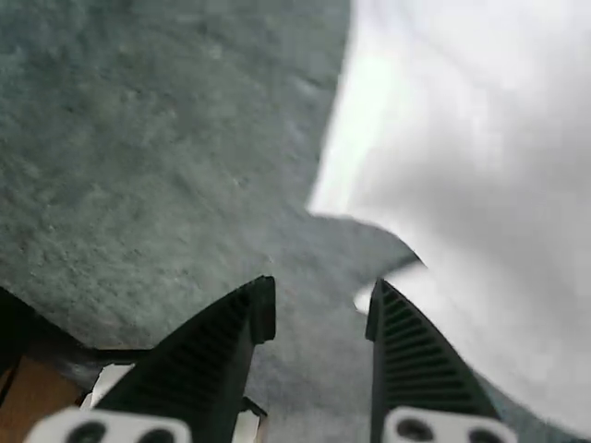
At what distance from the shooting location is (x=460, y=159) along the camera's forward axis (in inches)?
5.90

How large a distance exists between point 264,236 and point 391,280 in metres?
0.060

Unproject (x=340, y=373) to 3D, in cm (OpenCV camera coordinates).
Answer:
(2.0, 8.4, 23.1)

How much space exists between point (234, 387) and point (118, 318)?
149 mm

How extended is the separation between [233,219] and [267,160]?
0.108 feet

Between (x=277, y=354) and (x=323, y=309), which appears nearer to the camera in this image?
(x=323, y=309)

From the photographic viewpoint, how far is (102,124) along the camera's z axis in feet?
0.511

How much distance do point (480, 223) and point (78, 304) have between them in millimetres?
200

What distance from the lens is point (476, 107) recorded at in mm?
139

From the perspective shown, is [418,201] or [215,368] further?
[418,201]

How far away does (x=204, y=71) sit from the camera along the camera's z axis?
0.141 meters

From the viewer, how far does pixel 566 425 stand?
0.239 meters

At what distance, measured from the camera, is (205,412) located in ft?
0.269

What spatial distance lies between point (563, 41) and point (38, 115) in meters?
0.181

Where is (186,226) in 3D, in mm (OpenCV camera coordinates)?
(-51, 2, 181)

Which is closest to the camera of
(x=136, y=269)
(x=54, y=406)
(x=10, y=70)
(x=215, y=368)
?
(x=215, y=368)

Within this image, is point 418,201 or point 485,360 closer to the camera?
point 418,201

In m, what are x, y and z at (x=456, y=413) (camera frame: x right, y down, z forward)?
(0.028, 0.035, 0.077)

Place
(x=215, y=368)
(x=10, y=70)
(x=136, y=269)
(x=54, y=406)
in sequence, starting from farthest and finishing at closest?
(x=54, y=406) → (x=136, y=269) → (x=10, y=70) → (x=215, y=368)

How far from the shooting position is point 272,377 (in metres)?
0.239

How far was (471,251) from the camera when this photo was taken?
0.568 feet

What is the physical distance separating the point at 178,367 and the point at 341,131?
95mm

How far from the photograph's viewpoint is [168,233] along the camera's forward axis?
0.184 metres
